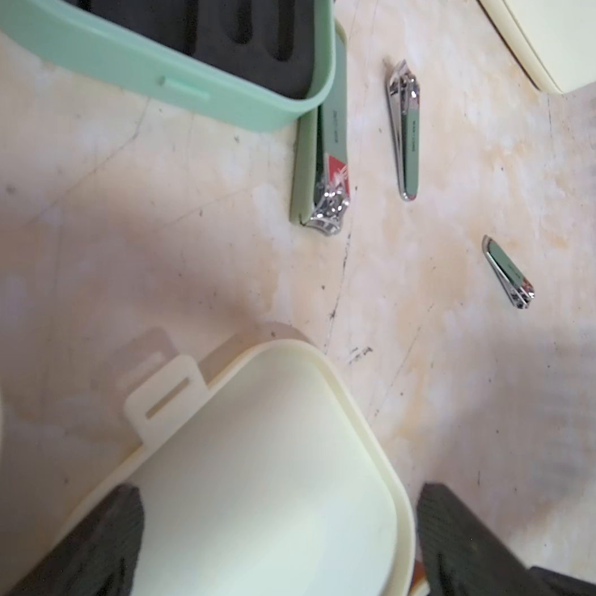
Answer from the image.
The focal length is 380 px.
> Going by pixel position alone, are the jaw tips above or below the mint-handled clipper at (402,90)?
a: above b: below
b
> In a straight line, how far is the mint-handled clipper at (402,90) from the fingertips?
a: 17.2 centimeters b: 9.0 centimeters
a
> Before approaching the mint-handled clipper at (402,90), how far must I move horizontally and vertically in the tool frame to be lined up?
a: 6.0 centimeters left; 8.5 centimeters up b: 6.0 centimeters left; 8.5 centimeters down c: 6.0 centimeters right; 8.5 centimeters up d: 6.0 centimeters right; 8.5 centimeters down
c
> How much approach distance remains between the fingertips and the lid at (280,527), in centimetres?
1.6 centimeters
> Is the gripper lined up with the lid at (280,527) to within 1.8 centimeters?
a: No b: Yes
a
